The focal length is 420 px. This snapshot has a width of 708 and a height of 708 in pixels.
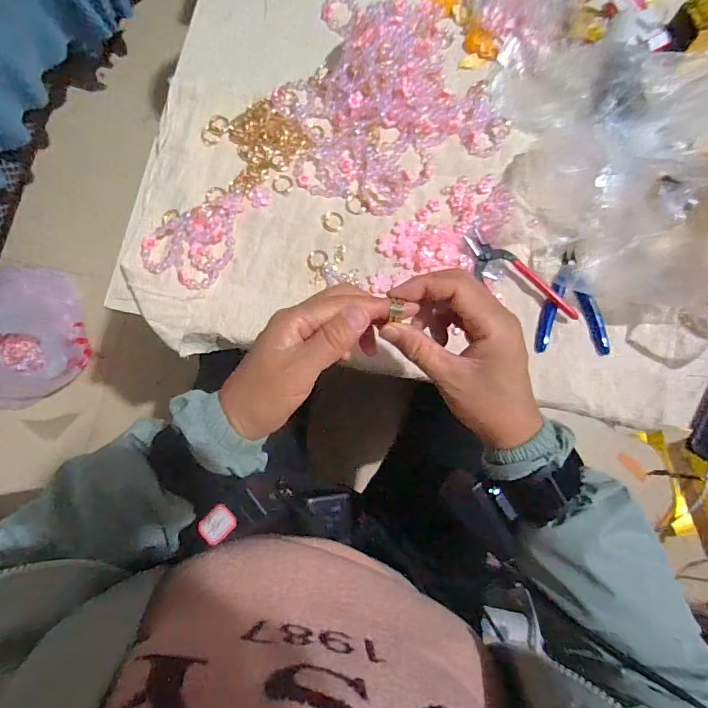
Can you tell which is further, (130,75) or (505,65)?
(130,75)

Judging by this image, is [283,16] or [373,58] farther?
[283,16]

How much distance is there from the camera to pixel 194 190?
0.468m

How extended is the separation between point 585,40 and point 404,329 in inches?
18.35

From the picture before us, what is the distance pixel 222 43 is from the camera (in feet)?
1.624

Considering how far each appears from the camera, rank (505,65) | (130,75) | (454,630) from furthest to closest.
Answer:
(130,75) → (505,65) → (454,630)

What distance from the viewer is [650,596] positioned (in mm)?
289

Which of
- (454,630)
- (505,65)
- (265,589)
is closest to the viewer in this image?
(265,589)

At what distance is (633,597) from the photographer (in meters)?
0.286

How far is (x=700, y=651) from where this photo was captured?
28.5cm

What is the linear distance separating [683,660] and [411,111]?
540 millimetres

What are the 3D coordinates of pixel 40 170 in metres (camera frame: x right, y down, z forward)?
(-0.772, -0.452, 1.040)

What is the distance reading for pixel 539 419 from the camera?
29.8cm

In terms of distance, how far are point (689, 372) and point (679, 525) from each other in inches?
29.45

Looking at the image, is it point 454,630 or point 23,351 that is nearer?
point 454,630

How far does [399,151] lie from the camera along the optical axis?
0.489 m

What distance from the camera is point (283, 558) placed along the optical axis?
0.288m

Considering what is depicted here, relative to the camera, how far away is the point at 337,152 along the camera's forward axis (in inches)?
18.80

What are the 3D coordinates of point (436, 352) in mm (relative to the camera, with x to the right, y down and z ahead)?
(56, -1, 287)

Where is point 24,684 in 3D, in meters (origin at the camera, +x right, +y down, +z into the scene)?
(-0.128, 0.128, 0.164)

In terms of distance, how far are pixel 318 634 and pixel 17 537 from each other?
8.67 inches

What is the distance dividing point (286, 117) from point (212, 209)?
0.138 metres

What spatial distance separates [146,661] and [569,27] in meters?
0.693
